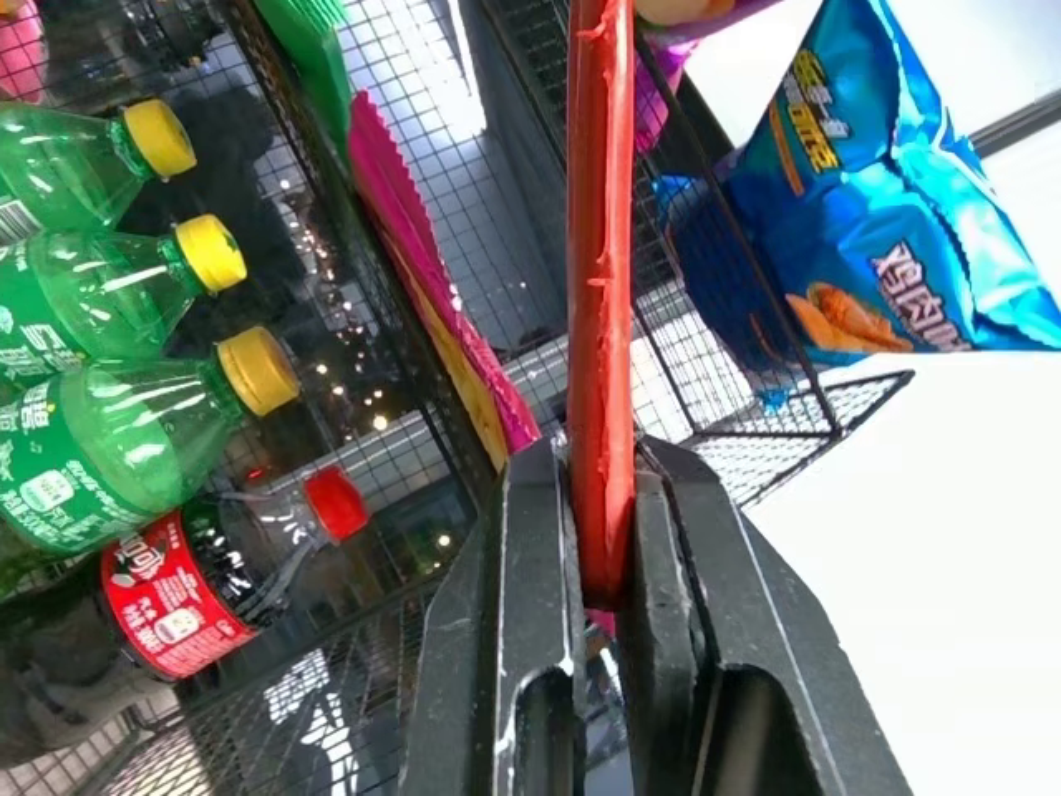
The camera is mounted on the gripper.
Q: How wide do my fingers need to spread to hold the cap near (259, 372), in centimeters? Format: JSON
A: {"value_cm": 2.1}
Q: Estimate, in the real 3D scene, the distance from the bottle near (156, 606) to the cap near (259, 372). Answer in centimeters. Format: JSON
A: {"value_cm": 9.2}
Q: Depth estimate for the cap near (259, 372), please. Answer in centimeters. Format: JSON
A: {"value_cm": 23.9}
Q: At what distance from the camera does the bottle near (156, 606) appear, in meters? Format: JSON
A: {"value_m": 0.232}
